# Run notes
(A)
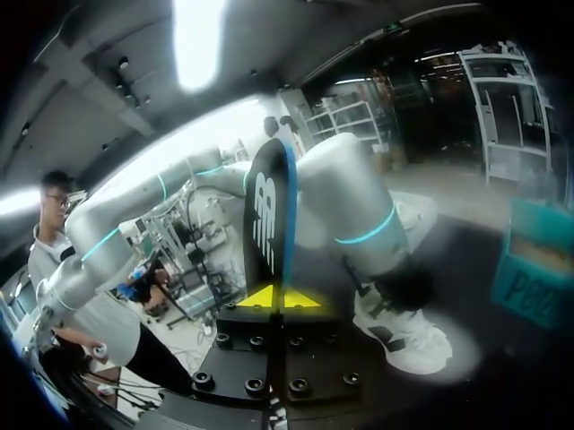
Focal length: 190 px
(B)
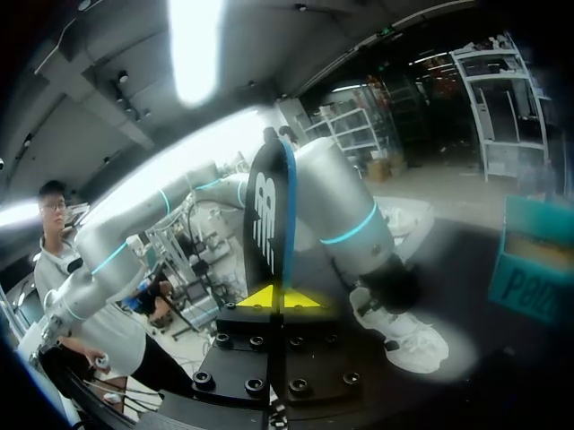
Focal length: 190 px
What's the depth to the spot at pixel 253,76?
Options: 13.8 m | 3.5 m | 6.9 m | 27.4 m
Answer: 3.5 m
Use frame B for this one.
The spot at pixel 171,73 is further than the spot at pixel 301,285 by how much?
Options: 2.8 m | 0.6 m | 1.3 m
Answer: 1.3 m
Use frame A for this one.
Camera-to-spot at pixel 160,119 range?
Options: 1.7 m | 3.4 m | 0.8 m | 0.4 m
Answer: 3.4 m
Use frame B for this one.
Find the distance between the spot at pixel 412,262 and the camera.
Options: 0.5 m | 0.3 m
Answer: 0.5 m
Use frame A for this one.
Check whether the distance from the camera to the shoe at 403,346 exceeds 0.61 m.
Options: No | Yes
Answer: No
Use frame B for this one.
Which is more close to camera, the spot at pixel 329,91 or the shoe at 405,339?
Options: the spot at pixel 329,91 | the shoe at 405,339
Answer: the shoe at 405,339
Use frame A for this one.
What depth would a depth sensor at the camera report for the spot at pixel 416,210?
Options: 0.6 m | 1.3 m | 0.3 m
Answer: 0.6 m
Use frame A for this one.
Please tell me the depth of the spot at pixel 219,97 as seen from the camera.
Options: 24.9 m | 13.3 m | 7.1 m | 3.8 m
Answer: 3.8 m
